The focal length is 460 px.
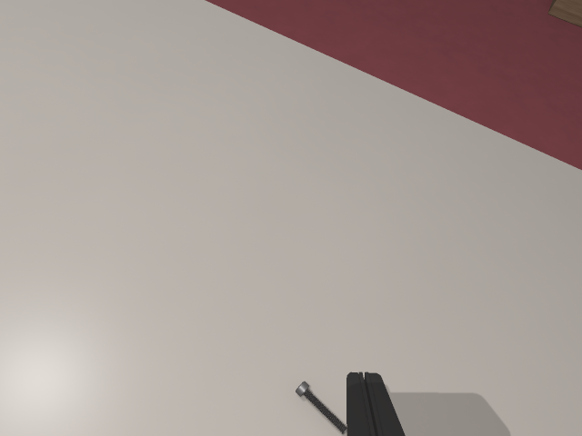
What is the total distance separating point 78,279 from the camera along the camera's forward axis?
220 mm

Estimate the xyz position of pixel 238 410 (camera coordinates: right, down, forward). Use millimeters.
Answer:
(-22, 82, 196)

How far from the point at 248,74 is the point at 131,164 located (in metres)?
0.114

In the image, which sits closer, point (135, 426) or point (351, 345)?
point (135, 426)

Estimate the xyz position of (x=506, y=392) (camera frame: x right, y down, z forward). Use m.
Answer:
(0.102, 0.083, 0.218)

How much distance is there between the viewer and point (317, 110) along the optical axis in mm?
315

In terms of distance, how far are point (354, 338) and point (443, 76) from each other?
1369 mm

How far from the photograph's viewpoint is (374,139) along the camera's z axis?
30.7 cm

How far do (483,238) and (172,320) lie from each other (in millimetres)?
182

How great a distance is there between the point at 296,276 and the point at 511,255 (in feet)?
0.423

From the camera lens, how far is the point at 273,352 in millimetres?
213

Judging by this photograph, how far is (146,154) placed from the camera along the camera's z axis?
270mm

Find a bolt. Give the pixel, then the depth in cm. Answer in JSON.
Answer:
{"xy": [320, 406], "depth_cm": 19.7}

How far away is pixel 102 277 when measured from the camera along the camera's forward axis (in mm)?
222

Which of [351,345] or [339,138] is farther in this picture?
[339,138]

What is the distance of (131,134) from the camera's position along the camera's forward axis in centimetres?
27.7

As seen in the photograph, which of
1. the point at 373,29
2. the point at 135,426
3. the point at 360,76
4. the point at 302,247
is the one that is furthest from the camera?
the point at 373,29

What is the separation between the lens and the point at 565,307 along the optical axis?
0.251 metres
